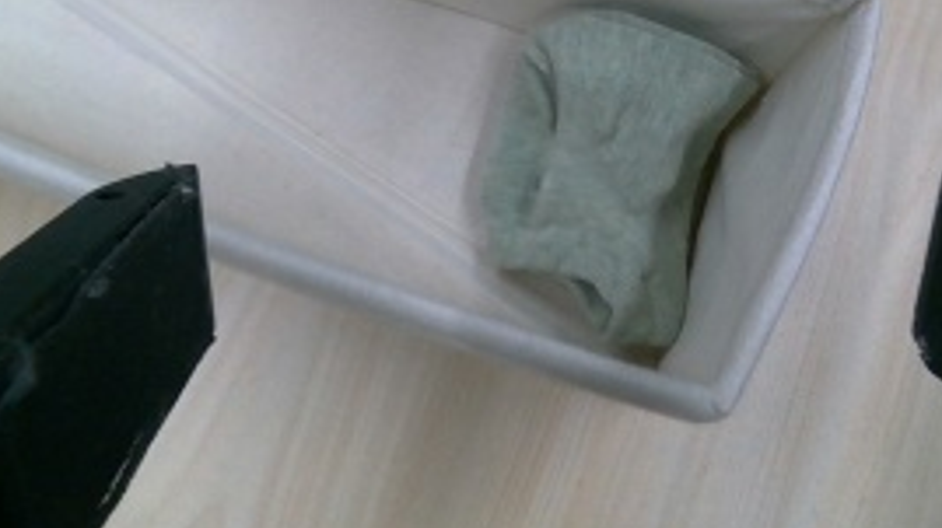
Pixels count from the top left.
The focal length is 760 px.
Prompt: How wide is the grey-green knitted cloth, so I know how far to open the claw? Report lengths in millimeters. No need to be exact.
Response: The width of the grey-green knitted cloth is 62 mm.

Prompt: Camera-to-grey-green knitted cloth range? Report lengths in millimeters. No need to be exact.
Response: The scene depth at the grey-green knitted cloth is 198 mm.

